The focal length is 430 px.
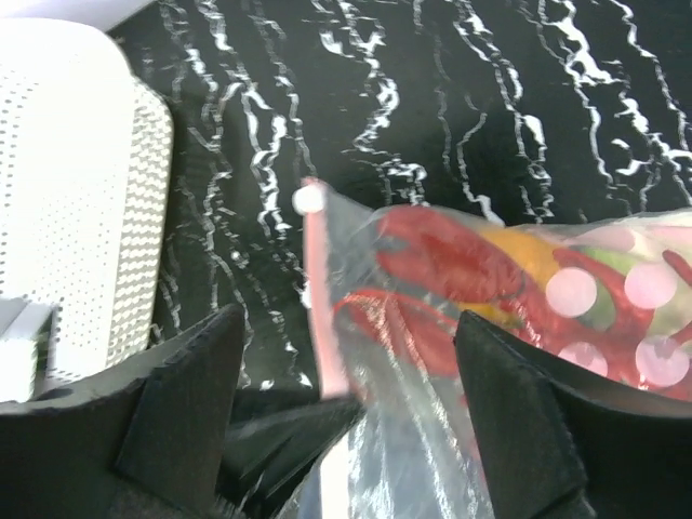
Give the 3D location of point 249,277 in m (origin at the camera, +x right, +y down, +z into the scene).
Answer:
(-0.099, 0.013, 0.416)

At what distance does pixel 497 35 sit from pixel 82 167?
43.9 centimetres

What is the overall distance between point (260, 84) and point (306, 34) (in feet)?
0.210

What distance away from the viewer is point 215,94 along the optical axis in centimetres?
42.1

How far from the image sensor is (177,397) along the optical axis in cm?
8.7

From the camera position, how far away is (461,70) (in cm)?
35.7

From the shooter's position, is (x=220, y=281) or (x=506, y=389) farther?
(x=220, y=281)

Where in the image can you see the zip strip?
[322, 292]

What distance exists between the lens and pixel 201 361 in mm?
102

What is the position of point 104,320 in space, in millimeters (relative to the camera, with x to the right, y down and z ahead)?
(-213, 49, 364)

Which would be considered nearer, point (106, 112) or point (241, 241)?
point (241, 241)

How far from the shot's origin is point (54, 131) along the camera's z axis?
1.536ft

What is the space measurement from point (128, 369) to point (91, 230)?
0.442m

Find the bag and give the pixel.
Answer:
(508, 292)

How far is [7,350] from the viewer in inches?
18.52

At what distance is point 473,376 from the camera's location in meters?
0.109

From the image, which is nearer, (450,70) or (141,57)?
(450,70)

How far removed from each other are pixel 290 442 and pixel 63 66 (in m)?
0.419

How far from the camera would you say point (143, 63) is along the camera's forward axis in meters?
0.443
